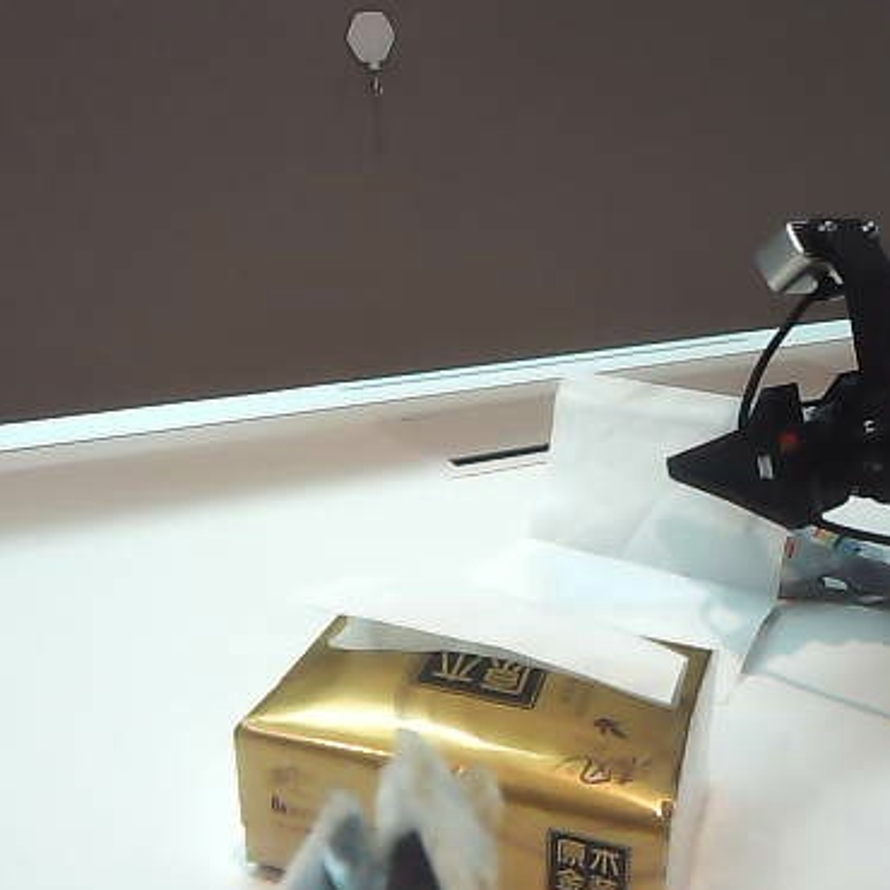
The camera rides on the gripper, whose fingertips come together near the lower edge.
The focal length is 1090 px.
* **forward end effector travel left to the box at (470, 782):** 16 cm
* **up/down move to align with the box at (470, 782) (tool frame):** down by 16 cm
